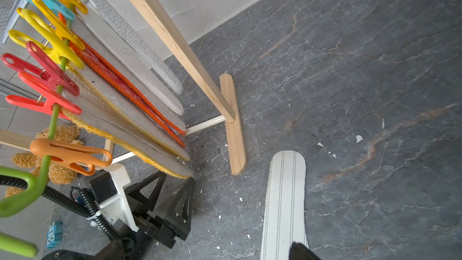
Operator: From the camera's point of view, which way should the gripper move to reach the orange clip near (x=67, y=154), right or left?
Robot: left
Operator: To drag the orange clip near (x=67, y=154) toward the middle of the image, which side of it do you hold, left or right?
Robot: right
